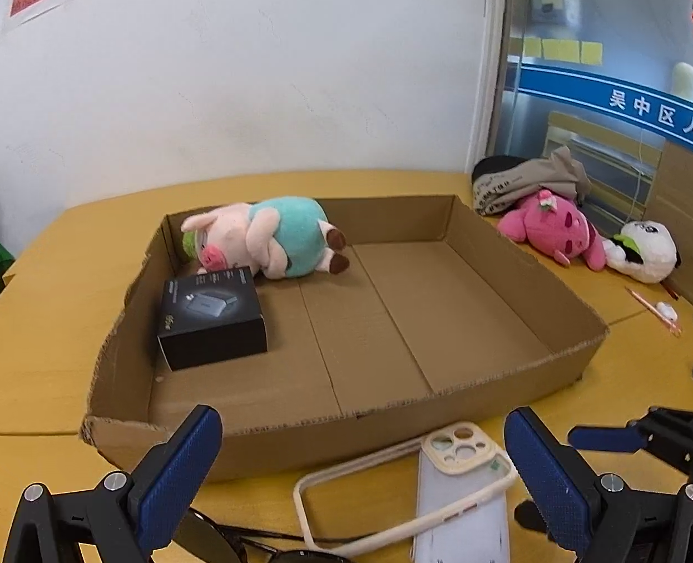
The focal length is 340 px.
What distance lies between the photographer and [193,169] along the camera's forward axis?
0.83 metres

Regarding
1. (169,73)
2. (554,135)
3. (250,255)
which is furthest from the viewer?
(554,135)

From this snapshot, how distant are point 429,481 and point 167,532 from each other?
0.19 metres

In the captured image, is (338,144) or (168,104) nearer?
(168,104)

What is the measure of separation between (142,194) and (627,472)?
3.554ft

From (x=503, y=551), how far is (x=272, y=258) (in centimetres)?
35.2

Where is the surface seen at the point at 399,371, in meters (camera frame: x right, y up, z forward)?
(0.049, -0.085, 0.311)

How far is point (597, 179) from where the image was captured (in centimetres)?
75.2

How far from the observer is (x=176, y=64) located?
0.66 m

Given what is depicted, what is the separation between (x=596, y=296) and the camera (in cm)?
47.6

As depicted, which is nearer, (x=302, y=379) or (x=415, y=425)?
(x=415, y=425)

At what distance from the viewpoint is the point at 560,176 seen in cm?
61.3

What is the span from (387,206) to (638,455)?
1.547 ft

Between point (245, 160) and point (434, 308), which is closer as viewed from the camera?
point (434, 308)

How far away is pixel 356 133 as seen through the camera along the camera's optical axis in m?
0.94

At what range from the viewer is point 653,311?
1.442ft

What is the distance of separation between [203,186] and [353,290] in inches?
24.18

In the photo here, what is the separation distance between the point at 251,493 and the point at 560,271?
597 mm

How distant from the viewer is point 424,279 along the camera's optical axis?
456mm

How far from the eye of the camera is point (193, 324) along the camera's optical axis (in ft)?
0.92

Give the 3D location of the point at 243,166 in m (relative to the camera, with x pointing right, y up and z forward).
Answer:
(-0.286, 0.322, 0.885)

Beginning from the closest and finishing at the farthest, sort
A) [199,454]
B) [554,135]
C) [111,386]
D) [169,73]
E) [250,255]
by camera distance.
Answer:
[199,454] < [111,386] < [250,255] < [169,73] < [554,135]

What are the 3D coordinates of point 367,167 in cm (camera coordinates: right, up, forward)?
(6.3, 35.2, 101.1)
